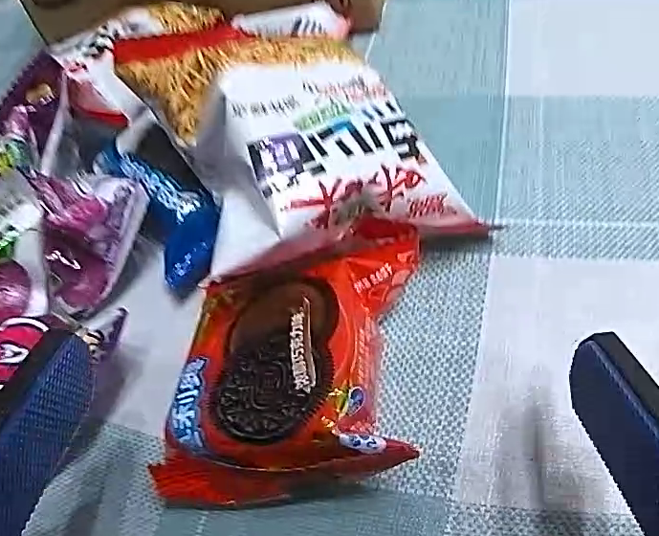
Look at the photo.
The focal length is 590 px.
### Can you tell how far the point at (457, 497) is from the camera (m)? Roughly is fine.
approximately 0.14 m

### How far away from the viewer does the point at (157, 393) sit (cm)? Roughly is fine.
approximately 18 cm

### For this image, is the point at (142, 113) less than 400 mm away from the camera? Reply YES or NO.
YES

